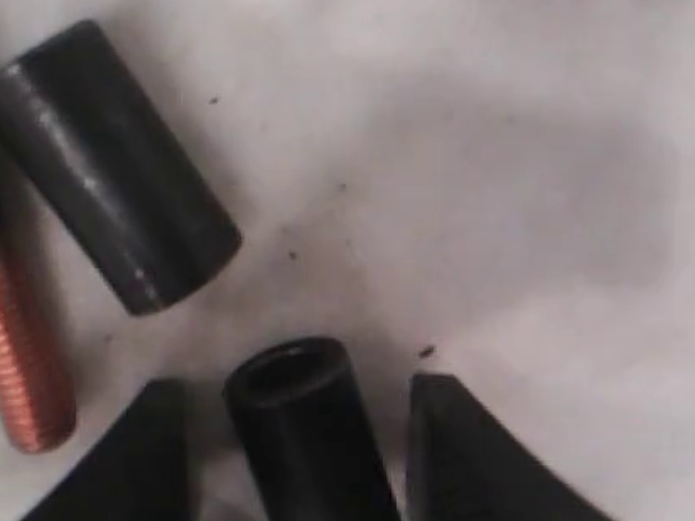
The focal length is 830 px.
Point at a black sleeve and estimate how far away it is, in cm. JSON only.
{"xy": [317, 501], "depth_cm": 11.3}
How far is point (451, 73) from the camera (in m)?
0.119
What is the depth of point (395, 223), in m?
0.122
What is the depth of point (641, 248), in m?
0.128
